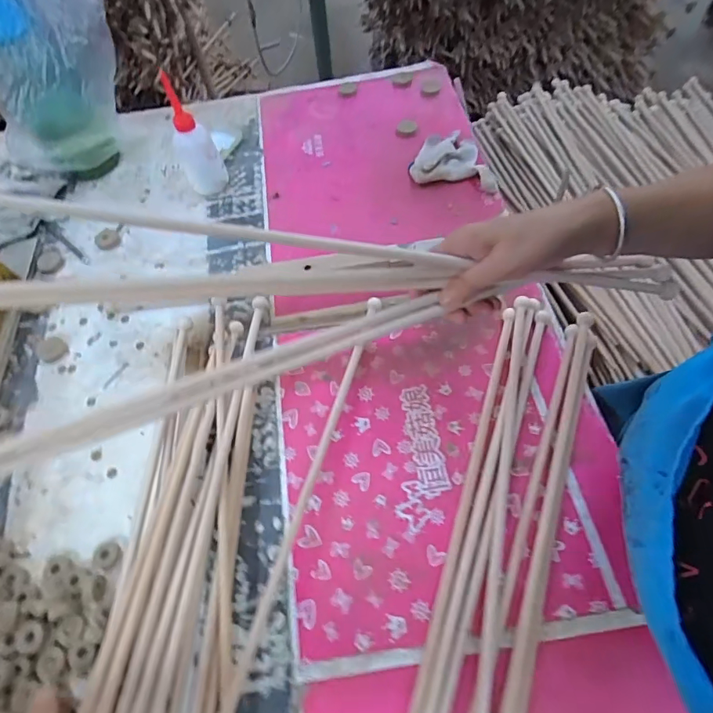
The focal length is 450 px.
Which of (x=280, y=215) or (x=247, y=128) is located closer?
(x=280, y=215)

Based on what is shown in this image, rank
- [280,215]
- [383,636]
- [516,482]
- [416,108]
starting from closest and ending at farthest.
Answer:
[383,636] < [516,482] < [280,215] < [416,108]

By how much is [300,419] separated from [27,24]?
60.4 centimetres

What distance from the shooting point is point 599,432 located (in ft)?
1.593

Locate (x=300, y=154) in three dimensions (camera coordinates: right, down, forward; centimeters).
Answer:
(-9.4, -33.8, 75.8)

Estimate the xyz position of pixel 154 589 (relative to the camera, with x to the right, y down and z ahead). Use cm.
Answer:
(-19.5, 22.6, 43.9)

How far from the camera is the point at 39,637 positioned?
16.51 inches

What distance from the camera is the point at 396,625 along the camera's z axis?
0.415 m

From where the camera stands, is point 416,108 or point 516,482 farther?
point 416,108

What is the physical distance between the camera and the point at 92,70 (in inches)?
24.45

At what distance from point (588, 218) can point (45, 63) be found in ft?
2.247

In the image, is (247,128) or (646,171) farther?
(646,171)

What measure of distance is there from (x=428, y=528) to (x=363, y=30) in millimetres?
1535

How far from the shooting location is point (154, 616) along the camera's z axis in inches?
16.83

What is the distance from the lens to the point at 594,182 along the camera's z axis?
37.45 inches

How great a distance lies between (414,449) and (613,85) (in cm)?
166.5

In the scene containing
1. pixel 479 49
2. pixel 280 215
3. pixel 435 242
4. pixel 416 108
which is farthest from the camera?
pixel 479 49

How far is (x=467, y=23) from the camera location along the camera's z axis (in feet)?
4.518

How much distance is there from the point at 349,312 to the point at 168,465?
0.273 meters

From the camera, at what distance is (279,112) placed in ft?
2.695

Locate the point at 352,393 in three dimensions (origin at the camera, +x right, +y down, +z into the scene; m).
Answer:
(-0.004, 0.044, 0.537)

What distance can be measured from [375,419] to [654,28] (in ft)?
5.621

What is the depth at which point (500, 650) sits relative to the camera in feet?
1.303
